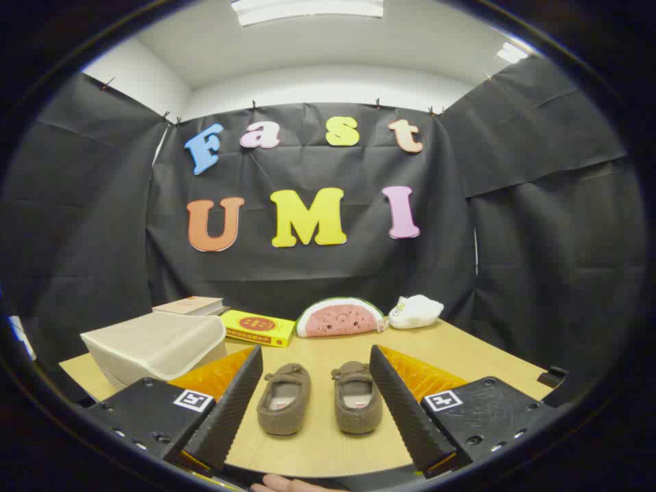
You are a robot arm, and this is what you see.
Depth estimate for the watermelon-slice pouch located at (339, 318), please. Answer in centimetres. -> 68.7
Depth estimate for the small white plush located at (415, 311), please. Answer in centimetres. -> 68.0
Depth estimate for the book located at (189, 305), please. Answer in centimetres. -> 65.9
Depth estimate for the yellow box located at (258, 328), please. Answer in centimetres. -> 64.2
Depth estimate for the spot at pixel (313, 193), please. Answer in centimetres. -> 107.4
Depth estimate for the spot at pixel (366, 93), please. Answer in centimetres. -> 115.6
